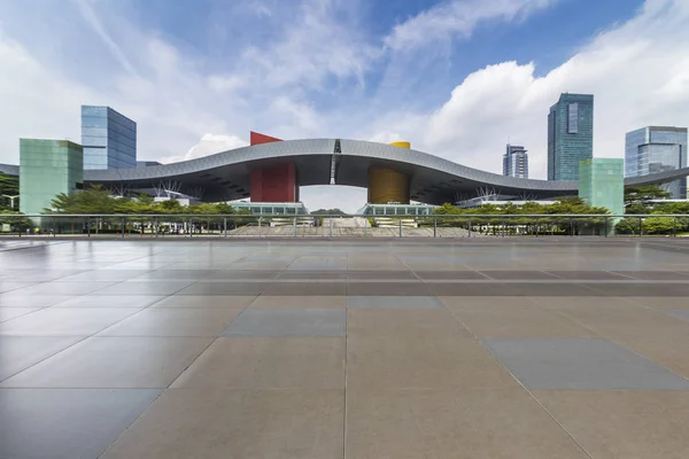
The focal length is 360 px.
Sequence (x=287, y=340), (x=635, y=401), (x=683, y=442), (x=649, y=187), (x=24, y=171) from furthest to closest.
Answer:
(x=649, y=187)
(x=24, y=171)
(x=287, y=340)
(x=635, y=401)
(x=683, y=442)

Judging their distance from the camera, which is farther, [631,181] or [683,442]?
[631,181]

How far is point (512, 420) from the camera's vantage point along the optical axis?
2.17 meters

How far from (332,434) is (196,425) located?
2.65 ft

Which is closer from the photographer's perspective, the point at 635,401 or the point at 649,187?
the point at 635,401

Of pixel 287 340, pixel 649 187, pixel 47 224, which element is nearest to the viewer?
pixel 287 340

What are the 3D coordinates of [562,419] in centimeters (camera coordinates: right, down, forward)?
(132, 115, 218)

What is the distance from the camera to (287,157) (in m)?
69.4

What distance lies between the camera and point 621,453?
1.85 metres

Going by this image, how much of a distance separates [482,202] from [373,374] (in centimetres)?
7674

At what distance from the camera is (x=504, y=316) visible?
453 centimetres

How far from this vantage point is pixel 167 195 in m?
76.5

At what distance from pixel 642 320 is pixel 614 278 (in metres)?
3.53

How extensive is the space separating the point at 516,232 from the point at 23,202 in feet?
227

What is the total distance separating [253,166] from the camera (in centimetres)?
7281

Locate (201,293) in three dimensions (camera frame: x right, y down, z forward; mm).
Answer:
(-2305, 1028, 5801)

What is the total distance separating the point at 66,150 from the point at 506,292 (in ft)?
230

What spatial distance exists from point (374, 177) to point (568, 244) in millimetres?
64861

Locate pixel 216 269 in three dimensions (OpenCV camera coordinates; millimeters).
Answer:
(-2992, 926, 8406)

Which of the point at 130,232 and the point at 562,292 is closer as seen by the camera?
the point at 562,292

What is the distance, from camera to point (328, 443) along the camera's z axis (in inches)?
76.6

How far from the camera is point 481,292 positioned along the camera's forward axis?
19.5ft

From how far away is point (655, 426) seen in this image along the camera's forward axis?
2.11 metres
